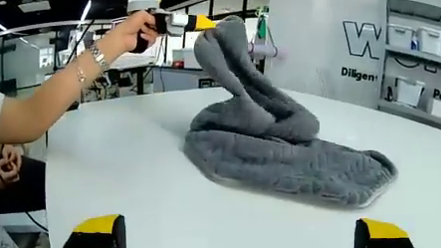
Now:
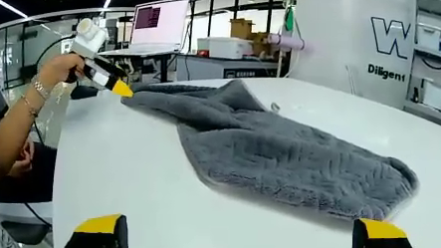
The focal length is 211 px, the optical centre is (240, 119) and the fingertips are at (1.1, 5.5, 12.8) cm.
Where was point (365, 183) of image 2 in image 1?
[350, 172]
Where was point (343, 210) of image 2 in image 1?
[333, 193]
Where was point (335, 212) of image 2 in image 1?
[327, 195]
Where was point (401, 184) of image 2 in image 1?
[381, 172]
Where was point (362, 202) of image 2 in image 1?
[349, 187]
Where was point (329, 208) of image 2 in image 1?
[321, 192]
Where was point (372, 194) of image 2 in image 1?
[357, 181]
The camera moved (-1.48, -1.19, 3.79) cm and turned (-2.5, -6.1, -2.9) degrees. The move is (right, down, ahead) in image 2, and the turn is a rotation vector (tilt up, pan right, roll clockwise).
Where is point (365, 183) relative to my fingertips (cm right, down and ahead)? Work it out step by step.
Match in image 1: (350, 172)
Lens distortion: too large to triangulate
Estimated depth ≈ 23.5 cm
Right of the camera ≈ 16.7 cm
Down from the camera ≈ 8.6 cm
Offset = (right, down, depth) − fingertips = (16.7, 8.6, 23.5) − (1.1, 5.5, 12.8) = (15.6, 3.1, 10.7) cm
Between the fingers? no
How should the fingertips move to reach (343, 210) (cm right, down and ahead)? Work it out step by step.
Match in image 1: (333, 193)
Lens distortion: too large to triangulate
Estimated depth ≈ 19.1 cm
Right of the camera ≈ 11.1 cm
Down from the camera ≈ 9.8 cm
Offset = (right, down, depth) − fingertips = (11.1, 9.8, 19.1) − (1.1, 5.5, 12.8) = (10.0, 4.3, 6.3) cm
Between the fingers? no
